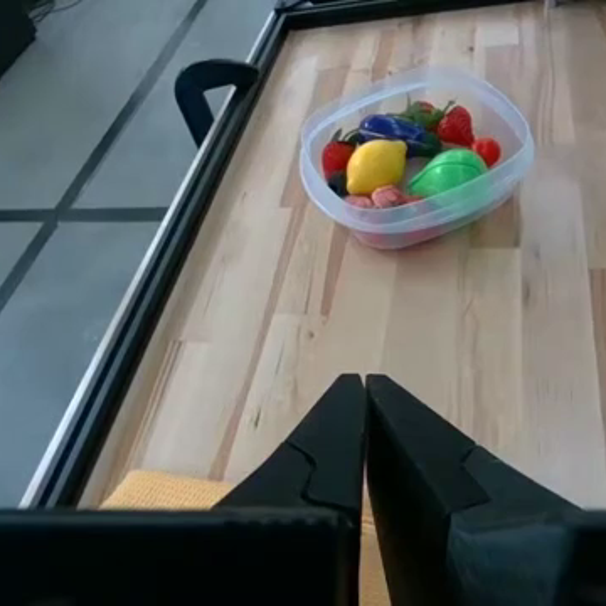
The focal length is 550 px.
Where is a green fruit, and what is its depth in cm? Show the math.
Pixel: (458, 165)
Edge pixels: (409, 186), (480, 156)
Apparent span = √((480 − 409)² + (186 − 156)²) = 77 px
True span ≈ 5.7 cm
Depth = focal length × true span / apparent span = 550 × 5.7 / 77 = 40.7 cm
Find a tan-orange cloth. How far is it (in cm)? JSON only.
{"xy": [152, 489], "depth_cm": 33.7}
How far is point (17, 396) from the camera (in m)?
1.565
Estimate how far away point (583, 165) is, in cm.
44.2
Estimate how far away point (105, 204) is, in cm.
207.0
